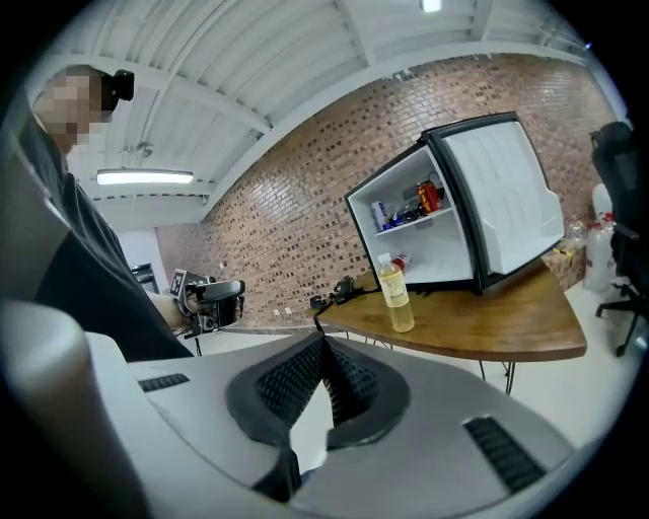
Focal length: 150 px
Q: Which is further into the scene, the spot at pixel (433, 337) or the spot at pixel (341, 127)?
A: The spot at pixel (341, 127).
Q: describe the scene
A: A wide fisheye view of a room with a brick wall and a white ceiling, with grey and black gripper parts in the foreground. A small open appliance with a few items inside sits on a wooden table. A person in dark clothes stands on the left holding a device.
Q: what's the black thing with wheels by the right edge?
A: An office chair
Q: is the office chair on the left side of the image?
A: No, it's on the right.
Q: Is the bottle at (394, 295) or the spot at pixel (222, 346) the nearer one?
A: The bottle at (394, 295).
Q: What is the depth value of the spot at pixel (237, 164) (m)?
A: 2.07 m.
Q: For this image, determine the depth of the spot at pixel (261, 264). In m, please.
A: 2.26 m.
